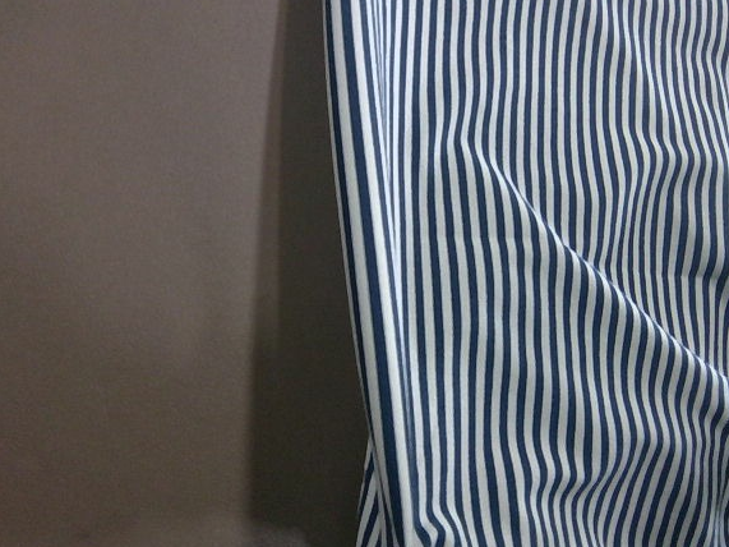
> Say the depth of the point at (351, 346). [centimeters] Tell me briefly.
The camera is separated from the point at (351, 346) by 19.5cm.
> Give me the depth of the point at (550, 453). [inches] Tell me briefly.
The distance between the lens and the point at (550, 453) is 8.3in.
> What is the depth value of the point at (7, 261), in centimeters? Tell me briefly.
The camera sees the point at (7, 261) at a depth of 16.2cm.
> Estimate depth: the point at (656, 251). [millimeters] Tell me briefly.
From the viewpoint of this photo, the point at (656, 251) is 246mm away.
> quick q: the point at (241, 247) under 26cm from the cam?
Yes
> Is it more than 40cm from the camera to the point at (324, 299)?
No
